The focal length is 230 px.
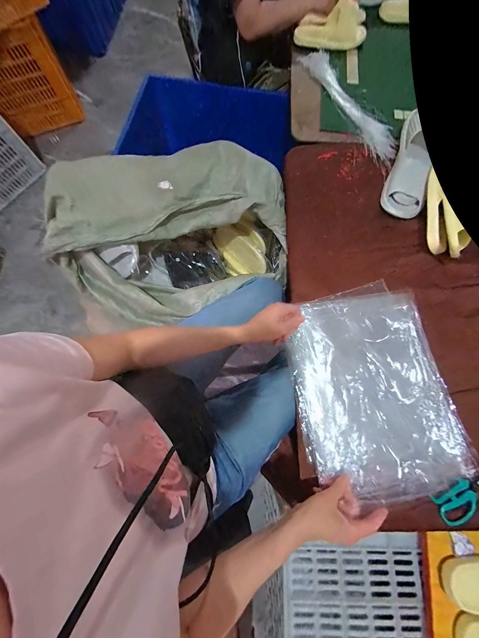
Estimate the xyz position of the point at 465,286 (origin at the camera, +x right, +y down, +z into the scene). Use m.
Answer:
(0.602, -0.086, 0.618)

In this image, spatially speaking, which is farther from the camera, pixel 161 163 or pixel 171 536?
pixel 161 163

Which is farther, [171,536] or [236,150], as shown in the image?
[236,150]

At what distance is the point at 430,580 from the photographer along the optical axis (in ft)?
1.541

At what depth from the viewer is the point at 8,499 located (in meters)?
0.156

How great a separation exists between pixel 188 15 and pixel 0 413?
57.86 inches

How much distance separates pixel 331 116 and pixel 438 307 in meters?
0.681

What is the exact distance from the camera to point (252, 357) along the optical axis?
116.3 centimetres

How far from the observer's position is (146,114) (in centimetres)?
95.4

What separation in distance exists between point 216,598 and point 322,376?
1.312 ft

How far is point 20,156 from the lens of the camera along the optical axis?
49.96 inches

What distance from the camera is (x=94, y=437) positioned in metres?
0.261

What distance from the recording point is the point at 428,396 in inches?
19.73

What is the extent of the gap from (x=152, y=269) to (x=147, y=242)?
3.64 inches

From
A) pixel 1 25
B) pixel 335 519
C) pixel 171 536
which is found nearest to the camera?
pixel 171 536

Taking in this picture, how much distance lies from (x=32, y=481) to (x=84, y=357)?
5.90 inches

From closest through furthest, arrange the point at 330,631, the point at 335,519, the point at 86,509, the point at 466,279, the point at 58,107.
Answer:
the point at 86,509 < the point at 335,519 < the point at 330,631 < the point at 466,279 < the point at 58,107

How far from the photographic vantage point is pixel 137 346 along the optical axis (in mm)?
406

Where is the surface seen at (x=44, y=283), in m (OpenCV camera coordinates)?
(-1.082, -0.194, 1.304)

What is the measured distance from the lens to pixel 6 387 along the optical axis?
201mm

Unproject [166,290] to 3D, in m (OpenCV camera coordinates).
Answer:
(-0.215, -0.084, 0.694)

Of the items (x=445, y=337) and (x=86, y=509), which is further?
(x=445, y=337)

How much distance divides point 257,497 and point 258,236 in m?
1.010
